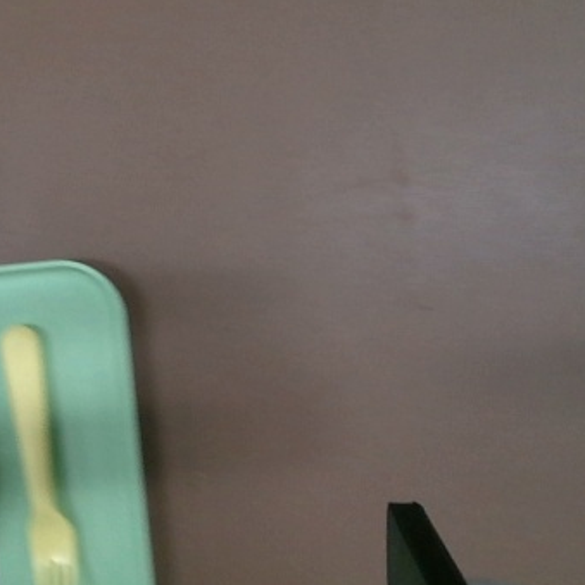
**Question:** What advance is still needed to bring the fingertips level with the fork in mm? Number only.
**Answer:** 204

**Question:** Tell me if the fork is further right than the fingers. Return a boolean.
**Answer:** false

